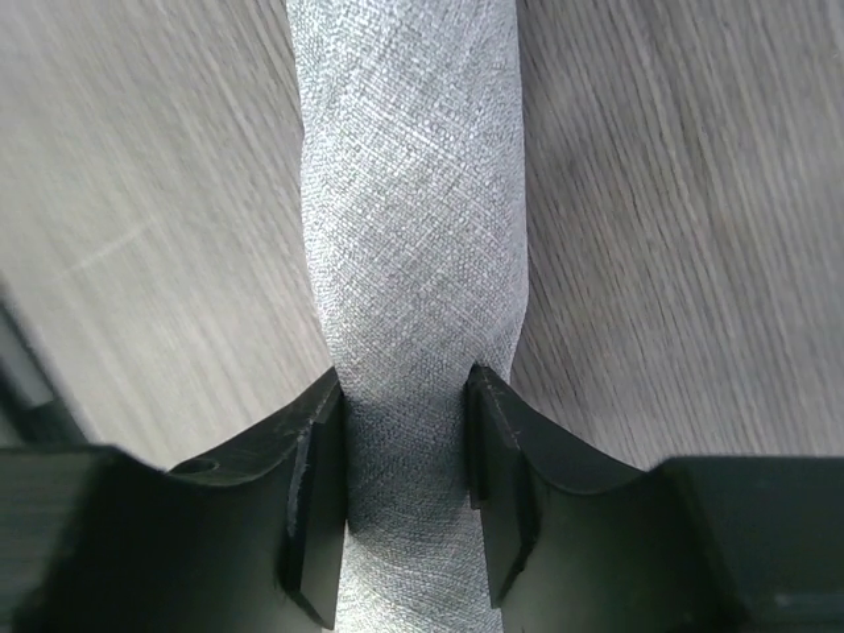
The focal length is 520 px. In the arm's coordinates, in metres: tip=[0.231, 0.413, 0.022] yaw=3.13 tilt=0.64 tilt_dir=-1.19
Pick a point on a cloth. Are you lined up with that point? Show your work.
Cloth: pixel (412, 85)
Where the gripper would land if it went straight down: (414, 378)
Offset right in the image ≈ 0.008 m
Offset up in the image ≈ 0.074 m
Image right, in the arm's axes = (cos(yaw), sin(yaw)) = (cos(3.13), sin(3.13)) = (-1.000, 0.012)
Image up, in the arm's axes = (-sin(yaw), cos(yaw)) = (-0.012, -1.000)
Move = offset right × image right + offset up × image up = 0.008 × (-1.000, 0.012) + 0.074 × (-0.012, -1.000) = (-0.009, -0.074) m
Target = tip + move = (0.231, 0.413) + (-0.009, -0.074) = (0.222, 0.339) m
Distance to move = √((-0.009)² + (-0.074)²) = 0.075 m
Lined up (within 0.02 m)? 0.075 ≥ 0.02, so no
